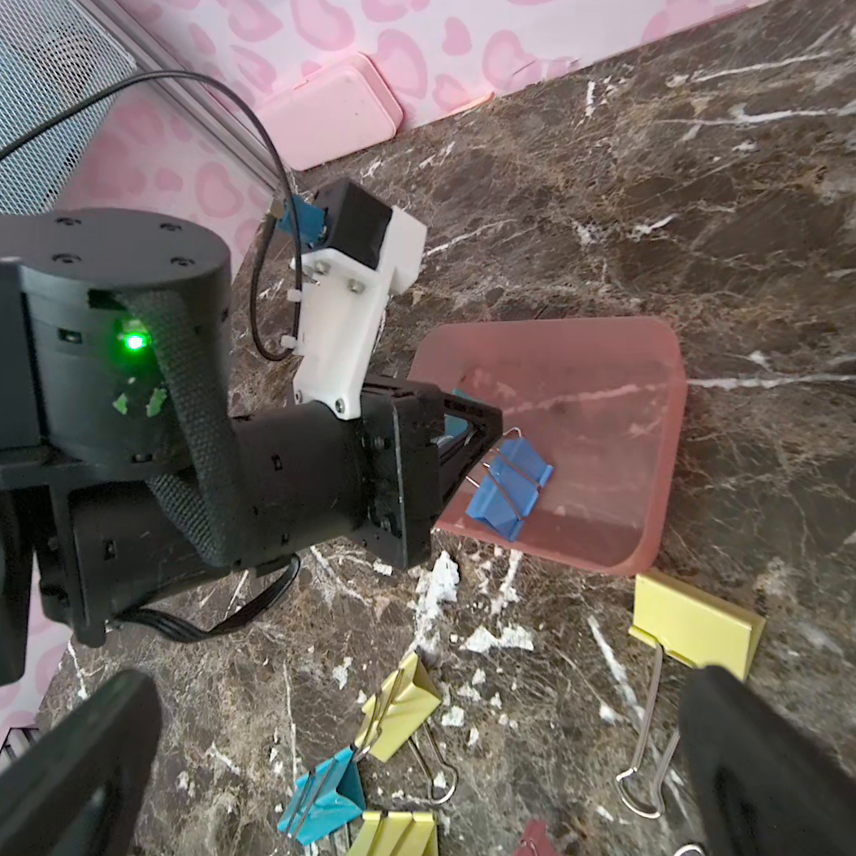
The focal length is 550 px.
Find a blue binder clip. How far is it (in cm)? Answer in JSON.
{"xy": [507, 495], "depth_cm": 32.7}
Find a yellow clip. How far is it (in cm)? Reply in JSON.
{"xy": [399, 840], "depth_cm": 29.3}
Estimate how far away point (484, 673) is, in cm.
31.6
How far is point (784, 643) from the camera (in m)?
0.24
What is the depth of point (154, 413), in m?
0.15
